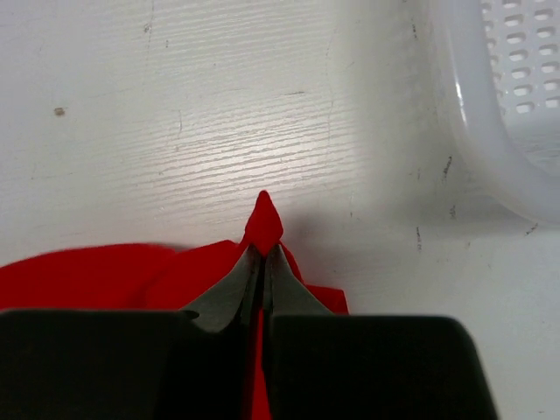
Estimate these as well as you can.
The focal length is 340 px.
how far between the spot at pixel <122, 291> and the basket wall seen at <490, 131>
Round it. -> I get 9 in.
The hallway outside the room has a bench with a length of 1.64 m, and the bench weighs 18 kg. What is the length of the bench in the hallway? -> The bench is 1.64 m long.
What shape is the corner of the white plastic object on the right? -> Rounded
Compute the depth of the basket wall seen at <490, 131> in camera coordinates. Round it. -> The camera is 8 in from the basket wall seen at <490, 131>.
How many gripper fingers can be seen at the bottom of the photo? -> Two gripper fingers can be seen.
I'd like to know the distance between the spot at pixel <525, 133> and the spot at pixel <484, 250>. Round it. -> The distance is about 3 in.
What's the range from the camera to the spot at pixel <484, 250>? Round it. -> That's 8 in.
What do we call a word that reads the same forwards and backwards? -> A word that reads the same in both directions is called a palindrome.
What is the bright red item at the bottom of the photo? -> A piece of cloth
